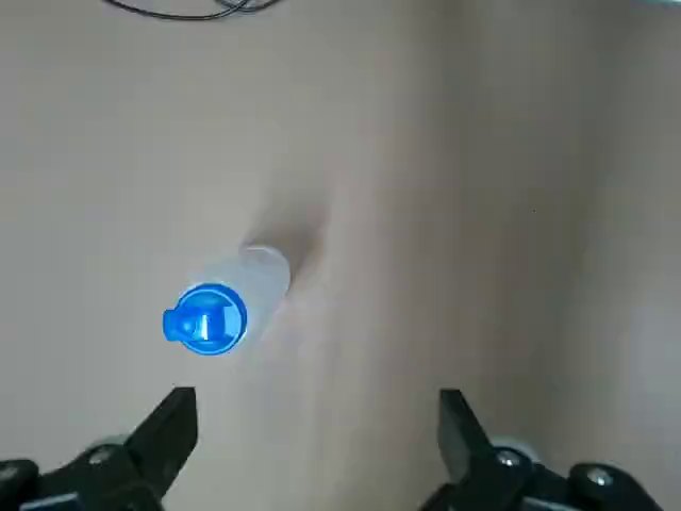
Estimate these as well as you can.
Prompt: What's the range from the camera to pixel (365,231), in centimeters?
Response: 59.2 centimeters or so.

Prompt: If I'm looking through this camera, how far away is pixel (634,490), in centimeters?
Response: Its depth is about 8.6 centimeters.

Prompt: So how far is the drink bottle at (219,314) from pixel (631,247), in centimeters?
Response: Around 58.8 centimeters.

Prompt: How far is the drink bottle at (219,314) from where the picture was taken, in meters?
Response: 0.356 meters, roughly.

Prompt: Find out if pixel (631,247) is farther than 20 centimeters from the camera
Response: yes

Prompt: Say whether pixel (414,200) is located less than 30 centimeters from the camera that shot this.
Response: no

